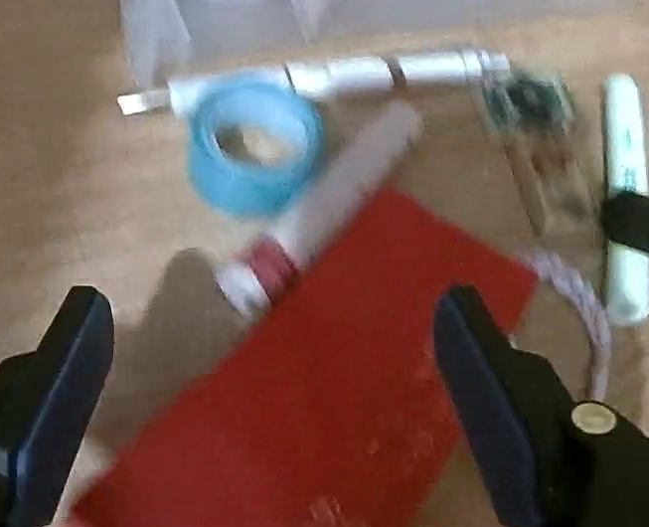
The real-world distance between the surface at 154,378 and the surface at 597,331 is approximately 5.2 in.
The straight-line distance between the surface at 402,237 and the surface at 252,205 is 1.7 in.
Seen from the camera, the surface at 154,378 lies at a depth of 5.8 in.
